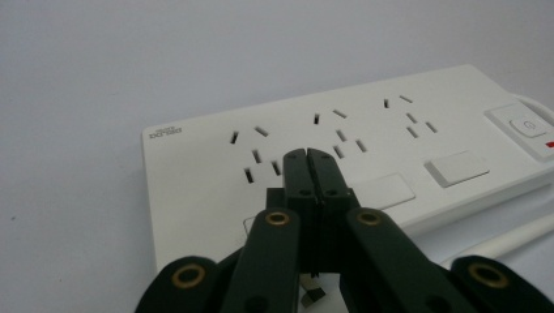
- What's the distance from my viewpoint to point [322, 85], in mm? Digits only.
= 206
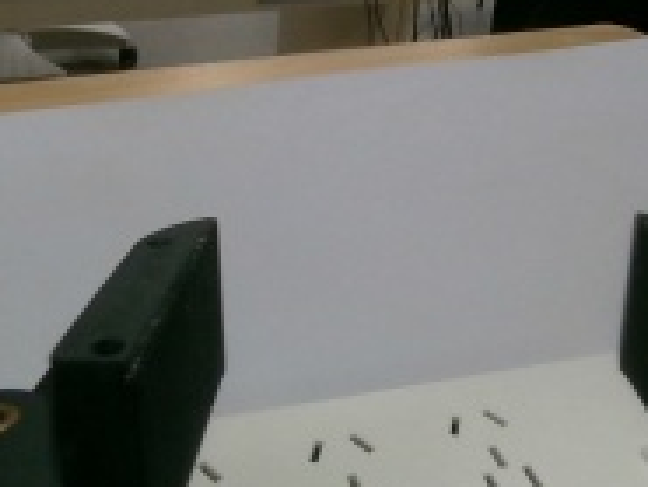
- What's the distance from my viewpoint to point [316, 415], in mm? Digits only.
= 229
